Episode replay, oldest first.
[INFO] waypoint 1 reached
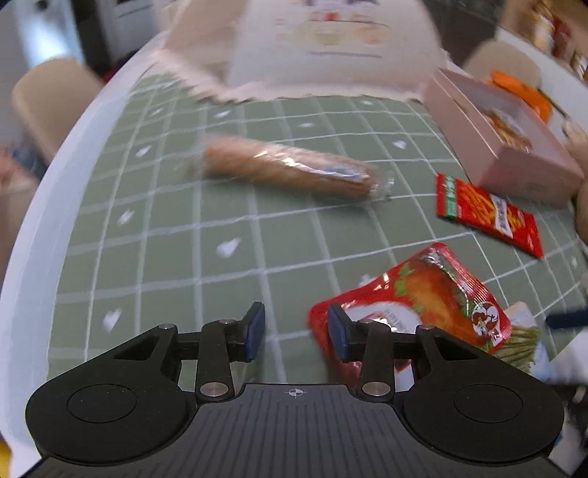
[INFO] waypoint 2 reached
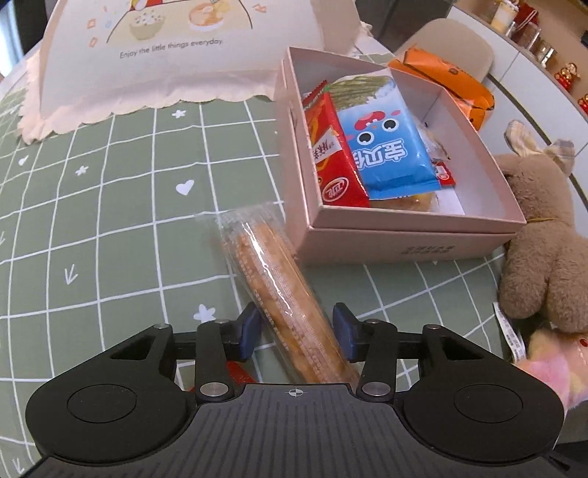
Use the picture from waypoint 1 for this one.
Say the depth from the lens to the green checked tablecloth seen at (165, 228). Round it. Along the camera's viewing axis, the green checked tablecloth seen at (165, 228) is 22 cm out.
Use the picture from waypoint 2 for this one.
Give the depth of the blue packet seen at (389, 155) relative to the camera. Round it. The range from the camera to the blue packet seen at (389, 155) is 18 cm.
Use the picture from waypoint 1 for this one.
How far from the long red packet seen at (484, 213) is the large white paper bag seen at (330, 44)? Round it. Between the large white paper bag seen at (330, 44) and the long red packet seen at (484, 213), the distance is 31 cm.
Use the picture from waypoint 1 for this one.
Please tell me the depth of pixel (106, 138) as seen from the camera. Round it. The distance between the lens and pixel (106, 138) is 30 cm.
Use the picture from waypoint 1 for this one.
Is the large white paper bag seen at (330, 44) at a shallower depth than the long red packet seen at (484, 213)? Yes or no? no
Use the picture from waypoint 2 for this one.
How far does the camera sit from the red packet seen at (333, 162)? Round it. The range from the camera to the red packet seen at (333, 162) is 18 cm.
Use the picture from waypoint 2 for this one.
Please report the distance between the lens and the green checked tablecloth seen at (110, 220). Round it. The distance from the camera to the green checked tablecloth seen at (110, 220) is 17 cm.
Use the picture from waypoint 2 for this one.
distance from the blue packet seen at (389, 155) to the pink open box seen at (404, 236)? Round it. Between the blue packet seen at (389, 155) and the pink open box seen at (404, 236), the distance is 6 cm.
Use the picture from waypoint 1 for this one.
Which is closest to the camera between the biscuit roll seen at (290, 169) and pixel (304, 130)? From the camera's viewpoint, the closer of the biscuit roll seen at (290, 169) and pixel (304, 130) is the biscuit roll seen at (290, 169).
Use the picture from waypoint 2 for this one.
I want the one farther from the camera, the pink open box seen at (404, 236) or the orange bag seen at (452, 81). Comparing how far the pink open box seen at (404, 236) and the orange bag seen at (452, 81) are from the camera, the farther is the orange bag.
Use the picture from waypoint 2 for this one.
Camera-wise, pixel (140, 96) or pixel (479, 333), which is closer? Depth-wise, of pixel (140, 96) and pixel (479, 333), the nearer is pixel (479, 333).
